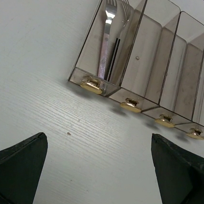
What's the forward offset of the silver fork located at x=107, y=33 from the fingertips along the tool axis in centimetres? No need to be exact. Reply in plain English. About 28 centimeters, forward only.
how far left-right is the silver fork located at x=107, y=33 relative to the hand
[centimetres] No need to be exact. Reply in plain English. Probably 1 centimeter to the right.
